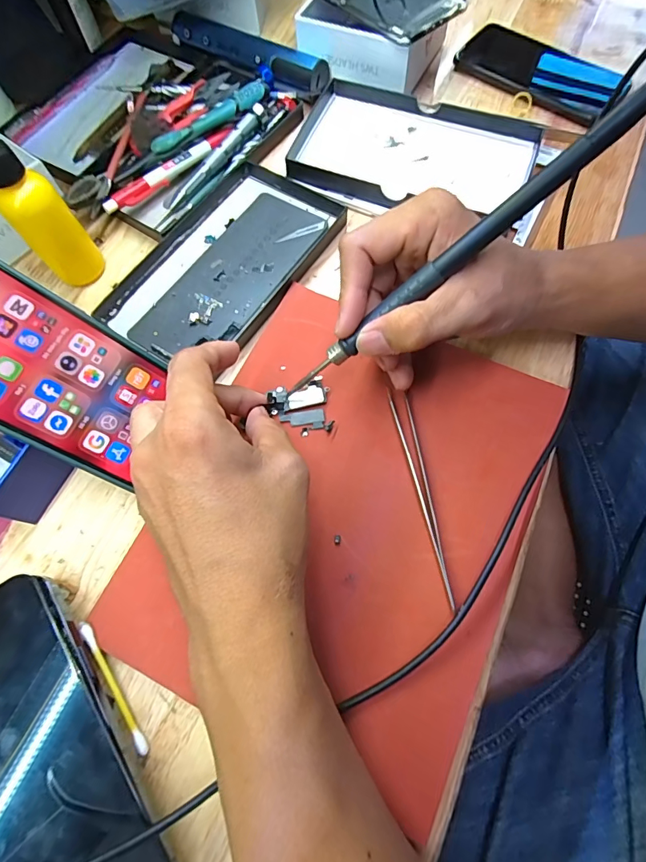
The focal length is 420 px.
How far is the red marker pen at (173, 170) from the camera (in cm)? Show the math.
Edge pixels: (106, 213), (230, 130)
Real span across the view ≈ 11.5 cm
Apparent span = √((230 − 106)² + (213 − 130)²) = 149 px
Depth = focal length × real span / apparent span = 420 × 11.5 / 149 = 32.4 cm
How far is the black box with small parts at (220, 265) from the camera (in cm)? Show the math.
Edge pixels: (302, 187), (146, 350)
Real span across the view ≈ 16.4 cm
Apparent span = √((302 − 146)² + (350 − 187)²) = 226 px
Depth = focal length × real span / apparent span = 420 × 16.4 / 226 = 30.5 cm
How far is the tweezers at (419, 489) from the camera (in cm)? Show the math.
Edge pixels: (390, 391), (454, 614)
Real span across the view ≈ 13.4 cm
Apparent span = √((454 − 390)² + (614 − 391)²) = 232 px
Depth = focal length × real span / apparent span = 420 × 13.4 / 232 = 24.3 cm
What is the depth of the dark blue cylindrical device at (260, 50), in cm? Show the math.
Edge pixels: (171, 26), (329, 84)
Real span across the view ≈ 14.8 cm
Apparent span = √((329 − 171)² + (84 − 26)²) = 168 px
Depth = focal length × real span / apparent span = 420 × 14.8 / 168 = 37.0 cm
